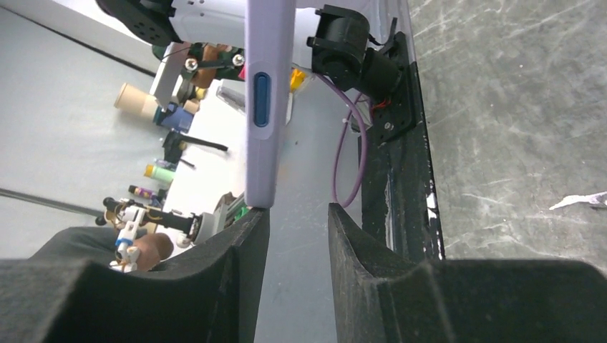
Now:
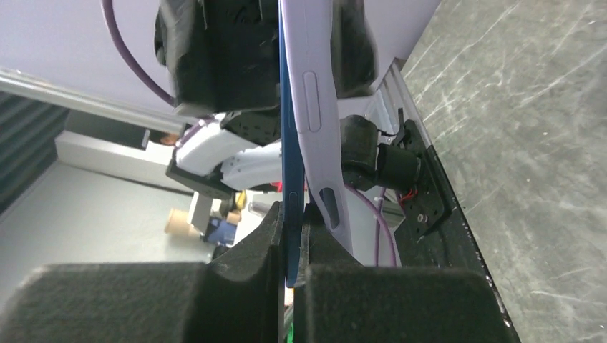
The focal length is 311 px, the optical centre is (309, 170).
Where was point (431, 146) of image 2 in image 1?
[414, 62]
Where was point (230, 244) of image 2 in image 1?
[185, 132]
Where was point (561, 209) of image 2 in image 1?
[509, 132]
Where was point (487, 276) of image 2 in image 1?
[431, 180]
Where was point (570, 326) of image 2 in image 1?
[482, 219]
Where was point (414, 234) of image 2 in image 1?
[377, 139]
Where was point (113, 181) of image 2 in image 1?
[53, 37]
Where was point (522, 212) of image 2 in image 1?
[477, 131]
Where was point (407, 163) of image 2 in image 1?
[389, 73]
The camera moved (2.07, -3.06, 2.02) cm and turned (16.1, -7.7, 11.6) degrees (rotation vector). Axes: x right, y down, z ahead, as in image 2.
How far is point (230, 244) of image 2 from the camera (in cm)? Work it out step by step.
In image 1: (185, 132)
Lens distortion: small
With the camera's turn undone = (185, 132) rotated by (-16.1, 7.7, -11.6) degrees = (234, 240)
Shift in x = 234 − 230 = 4 px, too small to triangulate
Depth by eye ≈ 282.9 cm
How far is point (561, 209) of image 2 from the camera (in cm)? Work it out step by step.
In image 1: (509, 132)
Lens distortion: small
With the camera's turn undone = (509, 132) rotated by (-16.1, 7.7, -11.6) degrees = (566, 172)
Shift in y = 172 − 209 = -37 px
Pixels from centre = 172 − 170 = 2 px
Depth = (focal length × move down − pixels from centre × move ahead) ÷ shift = (311 × (-3.06) − 2 × 2.02) ÷ (-37) = (-951.66 − 4.04) ÷ (-37) = -955.7 ÷ (-37) = 25.8 cm
